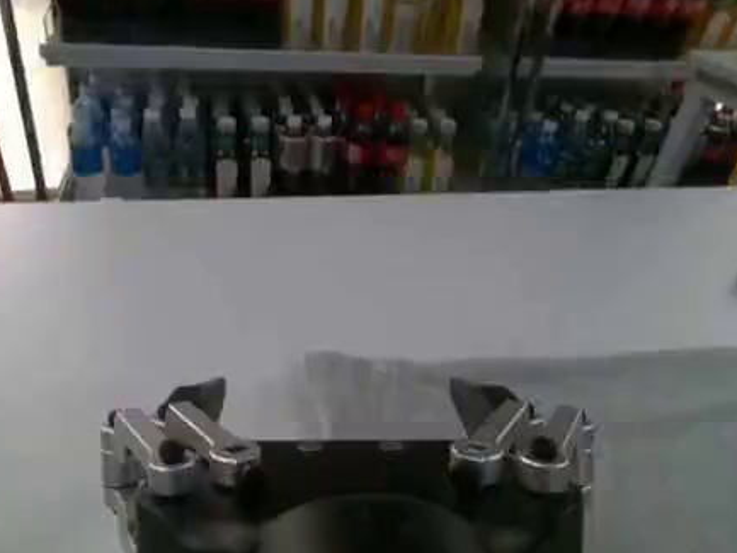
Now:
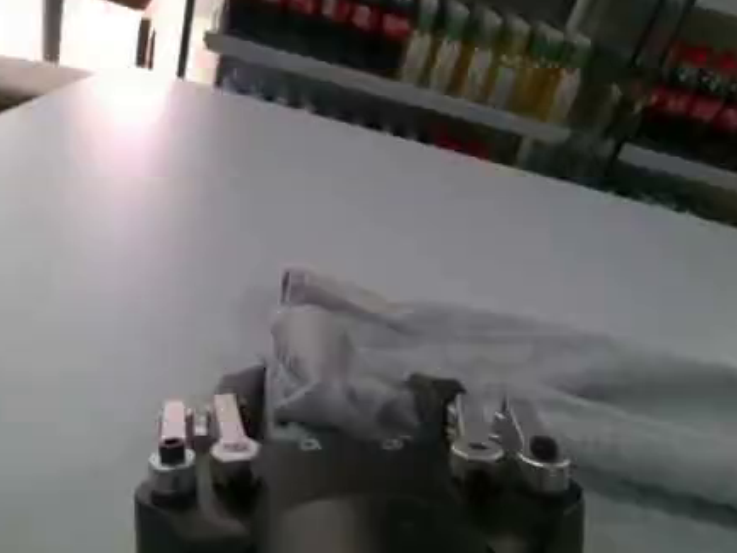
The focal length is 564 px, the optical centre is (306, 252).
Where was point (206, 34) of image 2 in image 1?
[42, 48]
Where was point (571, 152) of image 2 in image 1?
[490, 80]
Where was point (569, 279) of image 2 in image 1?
[708, 427]
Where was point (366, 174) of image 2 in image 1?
[362, 308]
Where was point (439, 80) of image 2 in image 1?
[332, 36]
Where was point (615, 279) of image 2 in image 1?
out of view
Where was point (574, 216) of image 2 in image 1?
[617, 259]
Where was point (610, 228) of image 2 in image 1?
[662, 262]
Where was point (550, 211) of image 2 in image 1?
[591, 264]
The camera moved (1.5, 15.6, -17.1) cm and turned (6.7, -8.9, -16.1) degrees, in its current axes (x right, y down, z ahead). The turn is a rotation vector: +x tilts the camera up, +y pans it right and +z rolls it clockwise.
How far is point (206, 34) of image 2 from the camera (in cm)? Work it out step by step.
Same point in image 1: (42, 48)
Lens distortion: small
Corrected for the turn = (42, 48) rotated by (-6.7, 8.9, 16.1) degrees = (200, 80)
Shift in y = 80 - 34 = 46 px
Pixels from centre = 80 - 252 = -172 px
Depth = (focal length * move down - pixels from centre * move ahead) / shift = (564 * 15.6 - (-172) * (-17.1)) / 46 = (8798.4 - 2941.2) / 46 = 5857.2 / 46 = 127.3 cm
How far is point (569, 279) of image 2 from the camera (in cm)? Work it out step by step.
Same point in image 1: (708, 427)
Lens distortion: small
Corrected for the turn = (708, 427) rotated by (-6.7, 8.9, 16.1) degrees = (797, 674)
Shift in y = 674 - 279 = 395 px
Pixels from centre = 674 - 252 = 422 px
Depth = (focal length * move down - pixels from centre * move ahead) / shift = (564 * 15.6 - 422 * (-17.1)) / 395 = (8798.4 - (-7216.2)) / 395 = 16014.6 / 395 = 40.5 cm
